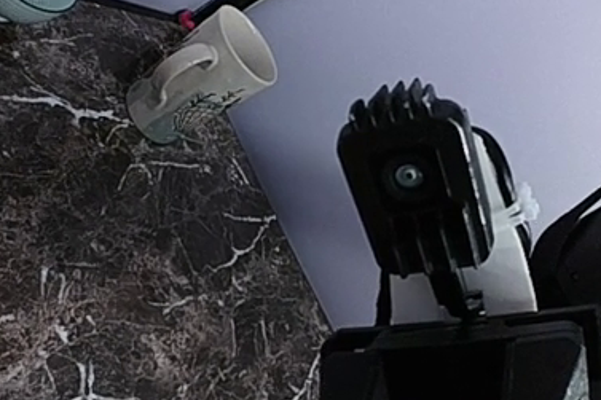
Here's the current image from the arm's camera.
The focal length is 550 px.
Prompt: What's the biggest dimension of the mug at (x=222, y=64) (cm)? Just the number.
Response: 15.9

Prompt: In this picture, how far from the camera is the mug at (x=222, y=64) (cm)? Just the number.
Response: 47.2

